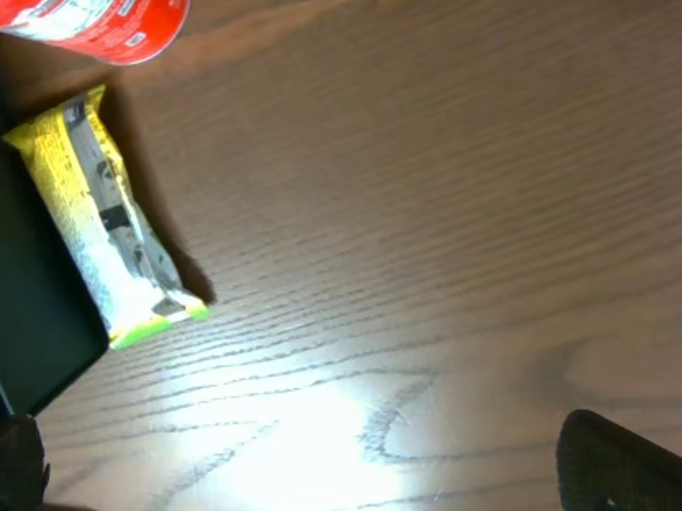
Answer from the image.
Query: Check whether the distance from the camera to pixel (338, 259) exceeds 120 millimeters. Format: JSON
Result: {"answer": true}
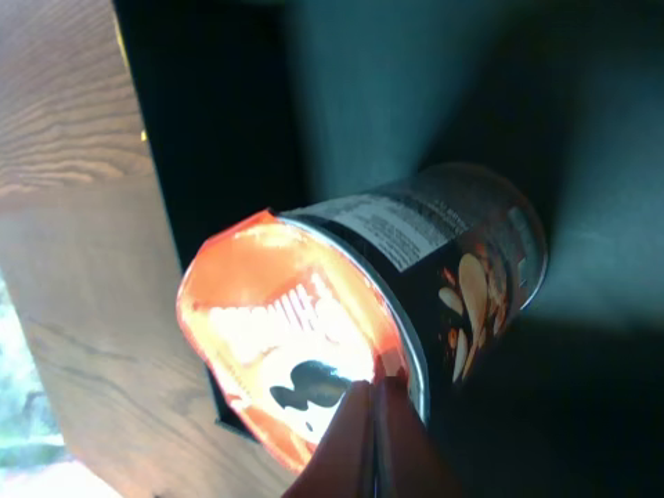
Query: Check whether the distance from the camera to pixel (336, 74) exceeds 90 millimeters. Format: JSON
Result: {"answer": true}
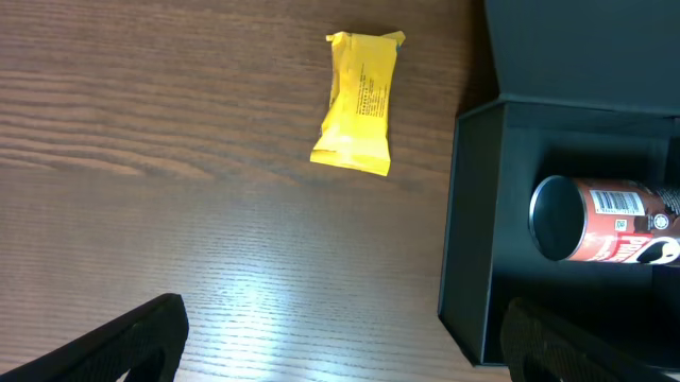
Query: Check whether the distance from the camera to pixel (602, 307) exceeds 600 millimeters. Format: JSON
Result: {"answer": false}
